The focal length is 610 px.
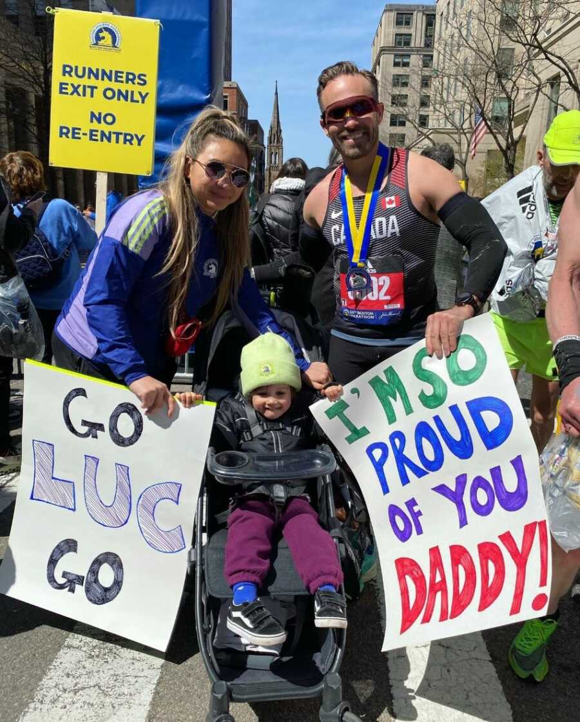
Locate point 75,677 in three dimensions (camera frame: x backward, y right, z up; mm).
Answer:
(-2369, -836, -1233)

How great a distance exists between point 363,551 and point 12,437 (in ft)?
11.1

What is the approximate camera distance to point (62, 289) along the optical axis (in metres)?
4.49

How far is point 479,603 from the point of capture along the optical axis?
6.86ft

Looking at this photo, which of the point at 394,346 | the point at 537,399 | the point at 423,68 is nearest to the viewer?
the point at 394,346

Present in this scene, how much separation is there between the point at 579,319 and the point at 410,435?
716 millimetres

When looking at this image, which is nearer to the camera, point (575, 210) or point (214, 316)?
point (575, 210)

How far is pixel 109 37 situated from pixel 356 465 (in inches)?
136

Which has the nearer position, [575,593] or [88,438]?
[88,438]

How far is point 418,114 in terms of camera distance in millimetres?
32812

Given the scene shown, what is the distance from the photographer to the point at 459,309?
222 cm

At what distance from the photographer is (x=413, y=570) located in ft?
7.37

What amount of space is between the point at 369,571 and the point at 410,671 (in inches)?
19.6

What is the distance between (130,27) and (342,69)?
2.34 metres

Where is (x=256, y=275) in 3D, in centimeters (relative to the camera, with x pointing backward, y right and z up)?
(-416, -23, 58)

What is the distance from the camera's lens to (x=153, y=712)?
2189 mm

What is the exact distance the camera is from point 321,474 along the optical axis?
89.8 inches

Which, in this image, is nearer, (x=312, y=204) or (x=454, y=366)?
(x=454, y=366)

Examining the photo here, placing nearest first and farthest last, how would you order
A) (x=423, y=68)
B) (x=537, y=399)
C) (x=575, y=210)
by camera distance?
(x=575, y=210) → (x=537, y=399) → (x=423, y=68)

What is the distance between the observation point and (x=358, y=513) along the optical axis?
103 inches

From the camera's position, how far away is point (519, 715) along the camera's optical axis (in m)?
2.22

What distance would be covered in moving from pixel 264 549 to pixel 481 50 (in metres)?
16.8

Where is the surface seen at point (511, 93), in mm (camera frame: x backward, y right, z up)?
(-16422, 5965, 7207)
